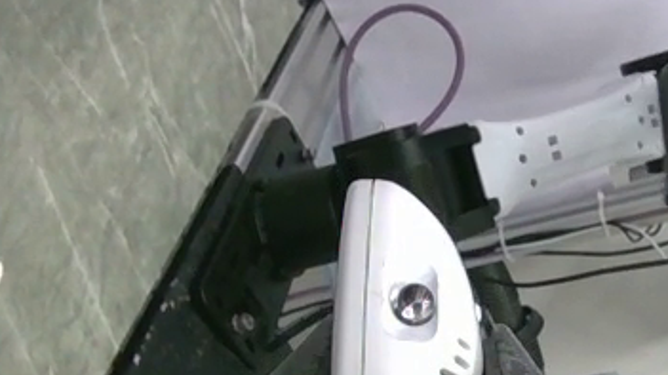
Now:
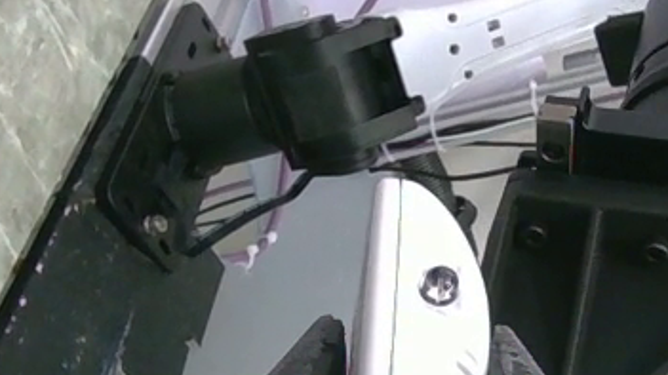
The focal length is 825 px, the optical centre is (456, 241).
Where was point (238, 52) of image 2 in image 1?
[323, 161]
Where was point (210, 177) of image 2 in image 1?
[293, 280]
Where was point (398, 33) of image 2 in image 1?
[477, 139]
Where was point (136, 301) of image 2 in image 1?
out of view
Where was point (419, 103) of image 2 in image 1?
[496, 205]
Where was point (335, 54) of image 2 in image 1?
[422, 153]
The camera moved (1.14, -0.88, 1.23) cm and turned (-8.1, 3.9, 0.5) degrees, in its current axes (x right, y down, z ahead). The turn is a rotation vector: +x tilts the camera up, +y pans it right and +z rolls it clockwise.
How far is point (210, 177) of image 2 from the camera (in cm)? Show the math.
Same point in image 1: (293, 280)
Lens distortion: small
Without the rotation = (293, 280) rotated by (8.1, -3.9, -0.5) degrees = (233, 164)
Parallax in x = 233 - 210 = 23 px
Pixels from centre = 233 - 456 = -223 px
Depth = (focal length * move right - pixels from centre * move ahead) / parallax = (825 * 1.14 - (-223) * 1.23) / 23 = (940.5 - (-274.29)) / 23 = 1214.79 / 23 = 52.8 cm
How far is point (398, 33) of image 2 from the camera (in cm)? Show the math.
Same point in image 1: (477, 139)
Lens distortion: small
Without the rotation = (477, 139) rotated by (8.1, -3.9, -0.5) degrees = (419, 18)
Parallax in x = 419 - 398 = 21 px
Pixels from centre = 419 - 456 = -37 px
Depth = (focal length * move right - pixels from centre * move ahead) / parallax = (825 * 1.14 - (-37) * 1.23) / 21 = (940.5 - (-45.51)) / 21 = 986.01 / 21 = 47.0 cm
